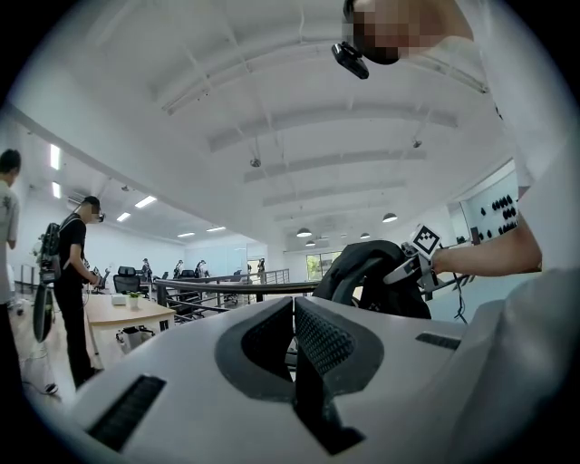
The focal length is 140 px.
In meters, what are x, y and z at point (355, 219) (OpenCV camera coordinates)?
(3.127, -0.582, 6.271)

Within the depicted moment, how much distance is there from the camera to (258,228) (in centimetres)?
476.7

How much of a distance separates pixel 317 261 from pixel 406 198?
503.0 cm

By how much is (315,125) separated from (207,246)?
6.210m

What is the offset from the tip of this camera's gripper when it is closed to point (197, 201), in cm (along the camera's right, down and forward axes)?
(-169.0, -59.3, 203.1)

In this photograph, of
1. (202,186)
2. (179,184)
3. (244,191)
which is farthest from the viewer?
(244,191)

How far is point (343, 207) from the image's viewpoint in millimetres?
5366

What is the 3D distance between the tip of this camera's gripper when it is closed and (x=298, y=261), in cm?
690.9

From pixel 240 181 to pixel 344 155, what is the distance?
2.883 meters

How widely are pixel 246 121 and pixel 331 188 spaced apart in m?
3.324

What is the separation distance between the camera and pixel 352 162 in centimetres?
316.8

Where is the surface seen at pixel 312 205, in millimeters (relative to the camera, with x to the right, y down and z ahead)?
(824, -1042, 5282)

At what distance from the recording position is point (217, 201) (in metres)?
2.761

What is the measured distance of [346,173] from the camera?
369.1 cm

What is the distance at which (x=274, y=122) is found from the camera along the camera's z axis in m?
2.055

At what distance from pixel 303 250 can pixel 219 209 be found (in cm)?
469.6

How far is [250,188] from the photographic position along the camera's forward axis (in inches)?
162.00

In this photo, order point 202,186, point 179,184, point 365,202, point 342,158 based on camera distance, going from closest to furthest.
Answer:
point 179,184 < point 202,186 < point 342,158 < point 365,202

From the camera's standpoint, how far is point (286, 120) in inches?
79.74

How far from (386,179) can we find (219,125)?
4.884 metres

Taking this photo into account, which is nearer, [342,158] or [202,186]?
[202,186]

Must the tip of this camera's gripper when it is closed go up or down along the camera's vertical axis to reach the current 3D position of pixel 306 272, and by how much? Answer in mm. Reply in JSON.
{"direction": "down", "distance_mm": 1965}

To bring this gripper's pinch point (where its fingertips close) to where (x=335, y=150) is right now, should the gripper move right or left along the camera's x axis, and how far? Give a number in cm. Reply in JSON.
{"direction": "right", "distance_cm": 106.2}

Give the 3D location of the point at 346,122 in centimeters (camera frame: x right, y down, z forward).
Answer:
(108.0, -213.1, 215.0)

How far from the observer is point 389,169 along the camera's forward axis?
11.225ft

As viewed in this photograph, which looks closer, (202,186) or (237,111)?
(237,111)

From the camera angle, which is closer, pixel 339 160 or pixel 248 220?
pixel 339 160
